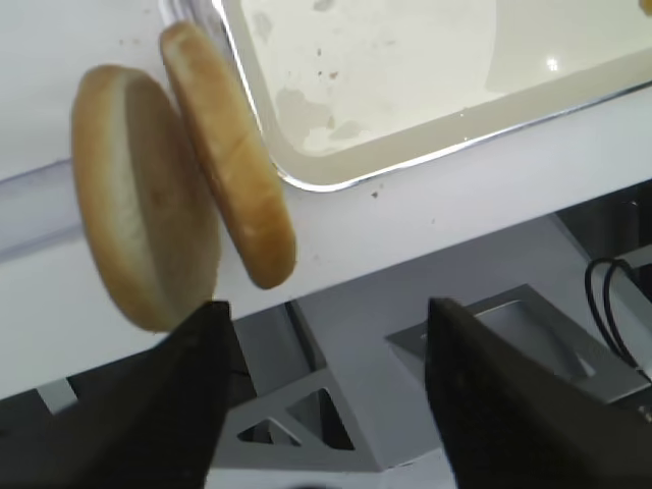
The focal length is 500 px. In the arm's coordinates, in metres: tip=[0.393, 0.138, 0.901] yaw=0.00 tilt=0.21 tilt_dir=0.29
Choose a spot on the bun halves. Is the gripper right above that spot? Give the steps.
Bun halves: pixel (184, 183)
Spot straight below the gripper: (302, 266)
Gap right in the picture ≈ -0.037 m
Gap up in the picture ≈ 0.020 m
Picture right, in the arm's axes = (cos(yaw), sin(yaw)) = (cos(0.00), sin(0.00)) = (1.000, 0.000)
Picture up, in the arm's axes = (-sin(yaw), cos(yaw)) = (0.000, 1.000)
Move = gap right × picture right + gap up × picture up = -0.037 × (1.000, 0.000) + 0.020 × (0.000, 1.000) = (-0.037, 0.020) m
Target = tip + move = (0.393, 0.138) + (-0.037, 0.020) = (0.356, 0.158) m
Distance to move = √((-0.037)² + 0.020²) = 0.042 m
Lined up (within 0.02 m)? 0.042 ≥ 0.02, so no
